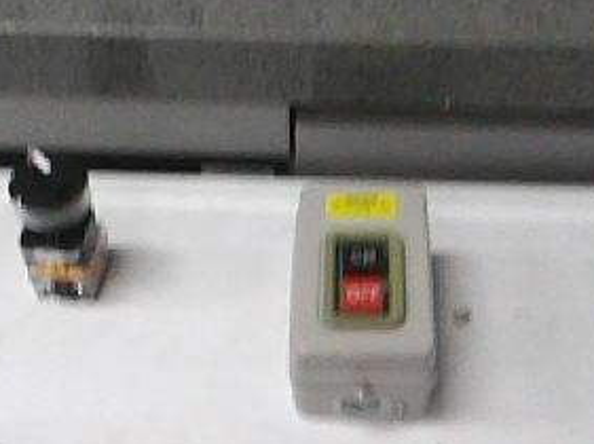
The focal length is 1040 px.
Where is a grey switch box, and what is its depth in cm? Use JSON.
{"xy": [362, 311], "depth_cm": 41.1}
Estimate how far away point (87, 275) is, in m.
0.47
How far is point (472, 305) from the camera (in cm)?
47.9
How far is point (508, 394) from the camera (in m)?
0.45
